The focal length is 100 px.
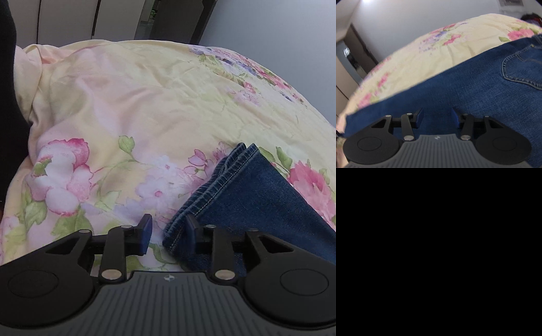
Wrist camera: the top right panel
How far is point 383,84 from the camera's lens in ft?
1.38

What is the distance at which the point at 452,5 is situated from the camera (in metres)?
1.37

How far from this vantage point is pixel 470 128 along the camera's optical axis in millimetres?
69

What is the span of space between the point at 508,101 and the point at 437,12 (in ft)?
6.40

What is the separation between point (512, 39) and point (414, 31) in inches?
75.95

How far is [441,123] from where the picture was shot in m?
0.15

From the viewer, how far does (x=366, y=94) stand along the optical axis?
18.83 inches

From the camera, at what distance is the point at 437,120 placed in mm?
155

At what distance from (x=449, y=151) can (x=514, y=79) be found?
6.39 inches

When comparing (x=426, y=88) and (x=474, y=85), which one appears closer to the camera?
(x=474, y=85)

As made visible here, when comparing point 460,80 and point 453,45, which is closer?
point 460,80

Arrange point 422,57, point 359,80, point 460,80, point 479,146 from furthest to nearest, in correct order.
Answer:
point 359,80
point 422,57
point 460,80
point 479,146

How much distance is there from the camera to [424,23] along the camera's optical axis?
162.8cm

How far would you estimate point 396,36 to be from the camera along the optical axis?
1.80m

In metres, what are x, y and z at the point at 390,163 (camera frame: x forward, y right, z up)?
(0.031, -0.024, -0.039)

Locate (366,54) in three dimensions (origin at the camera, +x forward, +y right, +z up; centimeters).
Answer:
(182.9, -179.8, 75.1)

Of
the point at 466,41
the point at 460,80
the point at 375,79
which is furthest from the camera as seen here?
the point at 375,79

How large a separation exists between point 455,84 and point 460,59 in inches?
3.69

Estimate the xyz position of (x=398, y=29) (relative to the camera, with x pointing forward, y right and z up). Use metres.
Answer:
(1.690, -0.848, 1.170)

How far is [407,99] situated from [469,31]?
409 mm

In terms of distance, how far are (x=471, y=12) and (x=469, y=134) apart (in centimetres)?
207.6

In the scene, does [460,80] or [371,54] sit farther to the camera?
[371,54]

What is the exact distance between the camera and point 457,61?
25.9 cm
